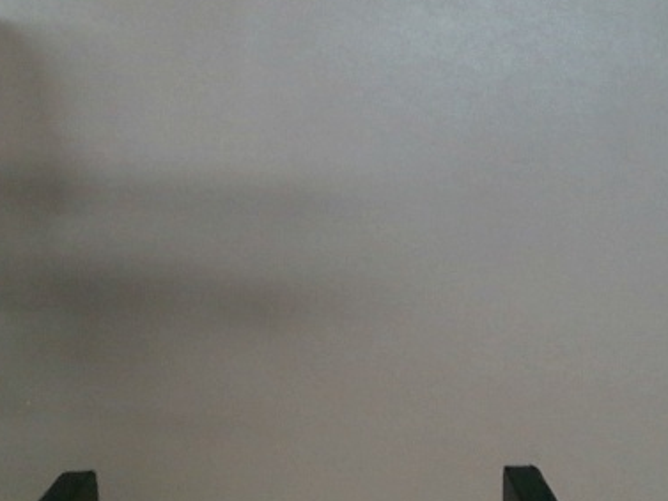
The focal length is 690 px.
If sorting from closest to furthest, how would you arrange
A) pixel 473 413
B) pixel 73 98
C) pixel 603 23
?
pixel 603 23 → pixel 73 98 → pixel 473 413

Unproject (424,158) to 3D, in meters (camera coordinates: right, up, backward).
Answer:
(0.077, 0.079, -0.586)

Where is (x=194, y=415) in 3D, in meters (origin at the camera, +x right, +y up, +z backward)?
(-0.132, -0.155, -0.654)

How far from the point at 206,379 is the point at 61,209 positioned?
0.203 m

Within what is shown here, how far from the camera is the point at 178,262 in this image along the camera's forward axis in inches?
24.43

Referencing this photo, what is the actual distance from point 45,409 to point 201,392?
15.3 cm

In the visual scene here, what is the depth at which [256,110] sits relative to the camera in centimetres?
58.6

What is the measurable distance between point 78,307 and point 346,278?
248 mm

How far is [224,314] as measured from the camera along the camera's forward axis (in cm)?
62.9

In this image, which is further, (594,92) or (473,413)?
(473,413)

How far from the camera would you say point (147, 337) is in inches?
25.13

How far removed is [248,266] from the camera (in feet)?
2.026

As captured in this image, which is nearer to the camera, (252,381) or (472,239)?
(472,239)

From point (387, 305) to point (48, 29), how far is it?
377mm

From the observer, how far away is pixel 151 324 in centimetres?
63.5

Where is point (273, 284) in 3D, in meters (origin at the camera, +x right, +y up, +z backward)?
(-0.054, -0.030, -0.620)

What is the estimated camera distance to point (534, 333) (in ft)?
2.022

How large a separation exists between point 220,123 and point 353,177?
0.124 metres

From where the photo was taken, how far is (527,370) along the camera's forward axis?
62.5 cm

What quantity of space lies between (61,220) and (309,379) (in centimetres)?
26.7

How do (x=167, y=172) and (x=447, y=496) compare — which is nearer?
(x=167, y=172)

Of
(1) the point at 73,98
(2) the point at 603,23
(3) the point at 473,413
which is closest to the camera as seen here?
(2) the point at 603,23

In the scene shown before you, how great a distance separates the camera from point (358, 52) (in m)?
0.569
